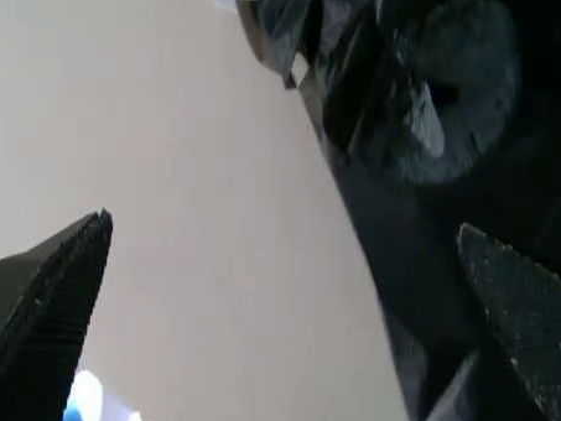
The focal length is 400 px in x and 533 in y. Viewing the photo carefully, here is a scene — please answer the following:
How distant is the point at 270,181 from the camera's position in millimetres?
274

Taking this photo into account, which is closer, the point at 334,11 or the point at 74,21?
the point at 334,11

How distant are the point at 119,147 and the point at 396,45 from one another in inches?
9.89

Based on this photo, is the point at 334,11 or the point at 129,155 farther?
the point at 129,155

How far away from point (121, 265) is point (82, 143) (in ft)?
0.364

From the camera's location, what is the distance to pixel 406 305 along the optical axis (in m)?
0.186

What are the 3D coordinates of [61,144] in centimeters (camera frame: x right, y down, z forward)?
(-21.2, -4.8, 36.7)

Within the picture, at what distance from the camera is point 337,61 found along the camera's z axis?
0.162 m

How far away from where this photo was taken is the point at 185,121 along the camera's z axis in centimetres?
28.3

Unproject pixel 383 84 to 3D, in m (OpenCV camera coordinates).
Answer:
(0.039, -0.036, 0.162)

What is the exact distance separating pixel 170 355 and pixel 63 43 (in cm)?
27.7

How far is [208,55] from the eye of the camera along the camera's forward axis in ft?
0.821

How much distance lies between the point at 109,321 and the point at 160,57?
12.51 inches

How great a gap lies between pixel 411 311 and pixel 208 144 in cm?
16.2

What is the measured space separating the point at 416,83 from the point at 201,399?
1.317ft

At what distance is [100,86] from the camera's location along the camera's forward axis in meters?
0.308

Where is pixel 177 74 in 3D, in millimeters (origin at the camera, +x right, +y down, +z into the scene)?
(-70, -69, 268)

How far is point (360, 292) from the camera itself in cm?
28.5

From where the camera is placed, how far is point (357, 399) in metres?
0.340

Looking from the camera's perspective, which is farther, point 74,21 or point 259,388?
point 259,388

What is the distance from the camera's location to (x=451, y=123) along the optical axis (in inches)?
6.20

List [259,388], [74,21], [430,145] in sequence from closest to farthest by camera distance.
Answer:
[430,145]
[74,21]
[259,388]

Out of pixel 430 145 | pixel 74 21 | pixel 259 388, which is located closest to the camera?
pixel 430 145
